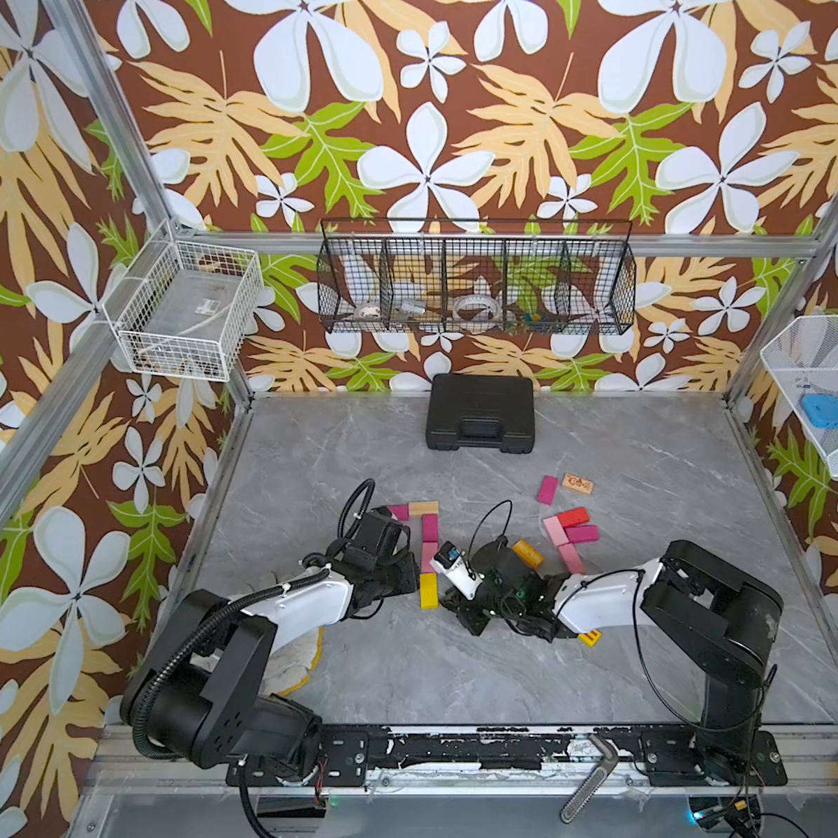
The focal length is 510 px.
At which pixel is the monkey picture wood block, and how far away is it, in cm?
(572, 482), 105.9 cm
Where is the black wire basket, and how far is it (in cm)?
(402, 274), 98.9 cm
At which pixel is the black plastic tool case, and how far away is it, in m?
(510, 399), 1.169 m
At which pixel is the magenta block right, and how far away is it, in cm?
(575, 533), 100.2 cm
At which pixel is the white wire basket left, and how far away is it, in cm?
(177, 309), 86.4 cm
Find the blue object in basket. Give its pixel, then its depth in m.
(820, 411), 0.837 m
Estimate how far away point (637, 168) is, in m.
0.860
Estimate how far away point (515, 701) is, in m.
0.811
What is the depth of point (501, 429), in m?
1.092
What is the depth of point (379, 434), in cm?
115.6
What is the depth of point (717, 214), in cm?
92.2
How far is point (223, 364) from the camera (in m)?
0.795
